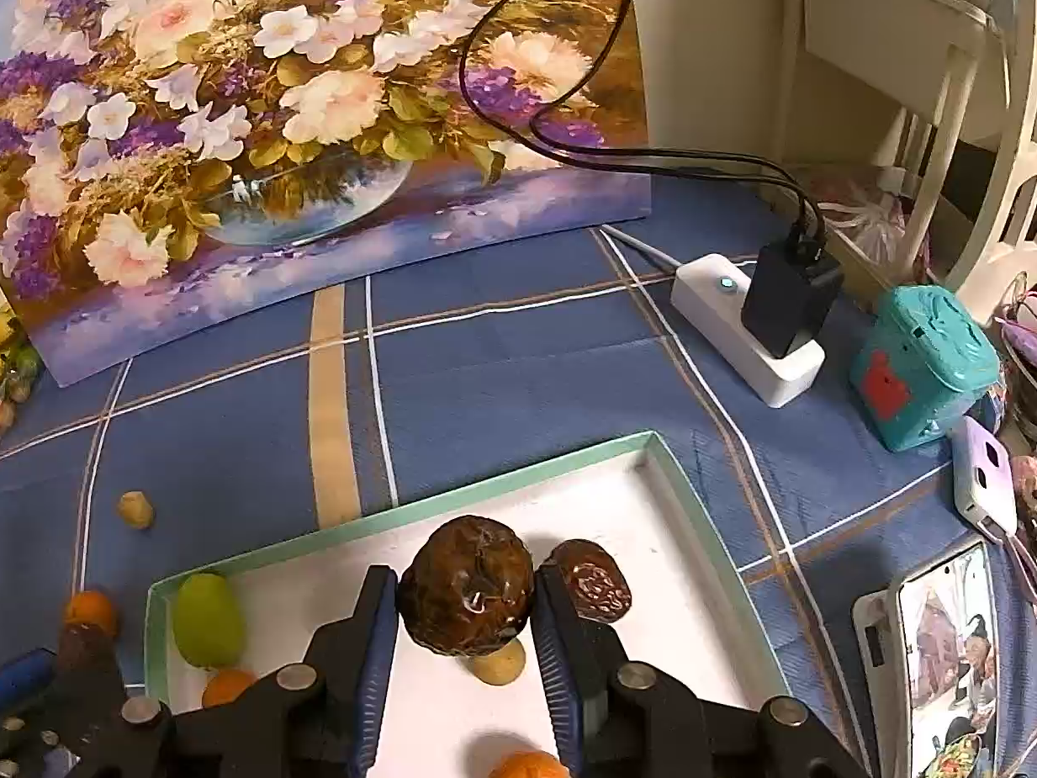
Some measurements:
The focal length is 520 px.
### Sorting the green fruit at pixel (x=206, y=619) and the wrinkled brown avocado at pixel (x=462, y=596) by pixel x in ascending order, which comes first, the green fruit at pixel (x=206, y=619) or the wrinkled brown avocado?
the green fruit

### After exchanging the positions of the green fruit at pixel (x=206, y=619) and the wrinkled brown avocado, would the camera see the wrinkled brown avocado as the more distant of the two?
yes

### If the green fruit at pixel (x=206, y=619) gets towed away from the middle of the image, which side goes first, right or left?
left

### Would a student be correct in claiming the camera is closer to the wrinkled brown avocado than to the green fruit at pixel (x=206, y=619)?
yes

